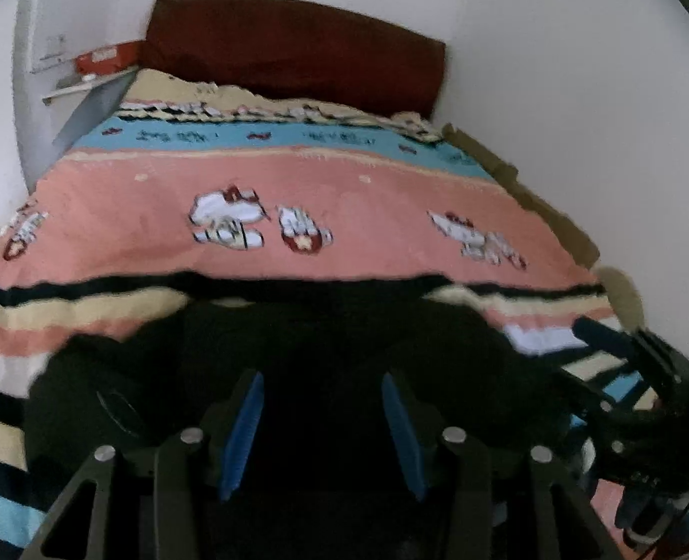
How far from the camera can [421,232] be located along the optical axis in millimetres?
653

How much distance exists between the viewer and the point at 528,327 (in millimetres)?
491

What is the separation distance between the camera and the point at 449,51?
1.28 meters

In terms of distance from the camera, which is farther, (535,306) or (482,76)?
(482,76)

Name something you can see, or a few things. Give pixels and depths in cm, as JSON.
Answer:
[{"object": "black jacket", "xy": [128, 384], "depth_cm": 15.7}, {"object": "dark red headboard", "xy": [293, 54], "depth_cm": 109.2}]

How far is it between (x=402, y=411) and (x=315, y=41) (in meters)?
1.51

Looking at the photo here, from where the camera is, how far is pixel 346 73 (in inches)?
47.97

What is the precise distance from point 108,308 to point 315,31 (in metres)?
1.40

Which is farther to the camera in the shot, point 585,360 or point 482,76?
point 482,76

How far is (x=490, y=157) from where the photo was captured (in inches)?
44.77

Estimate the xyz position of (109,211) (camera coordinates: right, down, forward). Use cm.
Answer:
(-40.9, -12.7, 41.4)

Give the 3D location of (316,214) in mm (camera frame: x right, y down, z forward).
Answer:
(-54, -128, 585)

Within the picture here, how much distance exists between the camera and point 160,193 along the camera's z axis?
1.633 ft

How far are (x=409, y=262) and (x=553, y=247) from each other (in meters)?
0.57

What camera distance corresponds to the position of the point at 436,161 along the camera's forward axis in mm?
1087

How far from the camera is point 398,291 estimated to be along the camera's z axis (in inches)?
18.89

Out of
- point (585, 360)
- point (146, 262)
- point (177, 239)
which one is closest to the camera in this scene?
point (146, 262)

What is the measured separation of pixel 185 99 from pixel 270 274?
40.09 inches
